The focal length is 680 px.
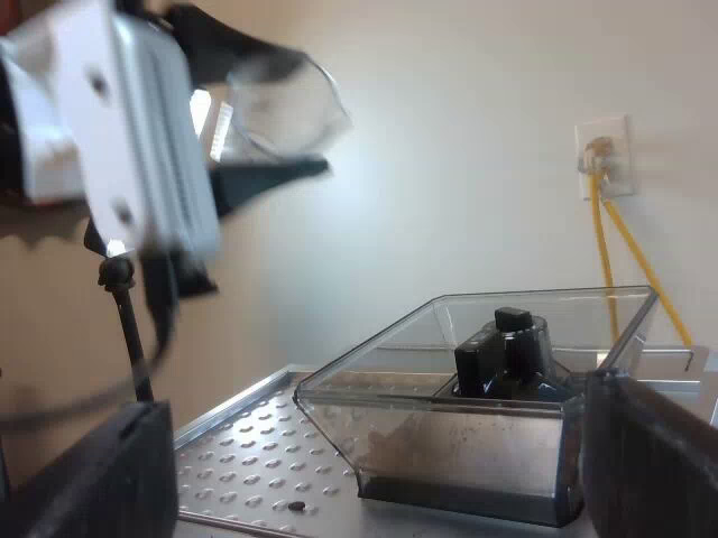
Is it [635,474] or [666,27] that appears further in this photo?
[666,27]

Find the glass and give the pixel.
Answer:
[303,107]

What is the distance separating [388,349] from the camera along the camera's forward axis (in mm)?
392

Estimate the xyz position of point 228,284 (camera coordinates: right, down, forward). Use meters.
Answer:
(-0.307, 0.005, 1.496)

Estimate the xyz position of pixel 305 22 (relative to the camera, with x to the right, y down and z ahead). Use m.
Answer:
(-0.115, -0.473, 1.257)

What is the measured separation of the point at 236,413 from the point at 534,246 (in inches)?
28.76

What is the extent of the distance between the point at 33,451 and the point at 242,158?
7.466 feet

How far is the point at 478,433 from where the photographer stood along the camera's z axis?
0.913ft

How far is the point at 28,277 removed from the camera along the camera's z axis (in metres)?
2.041

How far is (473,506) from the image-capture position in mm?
293

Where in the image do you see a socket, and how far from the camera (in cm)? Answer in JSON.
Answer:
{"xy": [603, 155], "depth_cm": 100.8}

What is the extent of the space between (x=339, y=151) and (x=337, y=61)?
160 millimetres

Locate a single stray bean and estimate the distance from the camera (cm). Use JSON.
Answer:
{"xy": [295, 506], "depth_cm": 32.6}

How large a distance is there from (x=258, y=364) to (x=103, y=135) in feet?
4.292

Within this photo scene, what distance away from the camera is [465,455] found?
286mm

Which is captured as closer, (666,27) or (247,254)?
(666,27)

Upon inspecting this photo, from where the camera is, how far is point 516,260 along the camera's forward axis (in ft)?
3.667

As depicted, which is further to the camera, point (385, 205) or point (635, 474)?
point (385, 205)

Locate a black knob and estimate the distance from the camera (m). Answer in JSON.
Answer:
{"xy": [514, 319], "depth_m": 0.348}

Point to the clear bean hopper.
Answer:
(471, 426)

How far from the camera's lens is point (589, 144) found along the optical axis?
101.8 centimetres

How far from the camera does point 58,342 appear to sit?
2023mm
